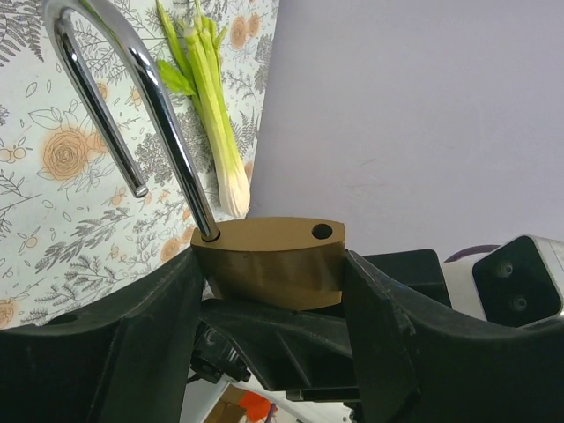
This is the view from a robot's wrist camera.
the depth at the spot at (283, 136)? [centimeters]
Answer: 63.8 cm
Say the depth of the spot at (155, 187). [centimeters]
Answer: 40.3 cm
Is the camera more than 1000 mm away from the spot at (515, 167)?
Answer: no
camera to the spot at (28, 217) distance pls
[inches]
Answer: 10.6 in
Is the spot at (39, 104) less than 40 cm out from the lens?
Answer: yes
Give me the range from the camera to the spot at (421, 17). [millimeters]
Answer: 490 mm
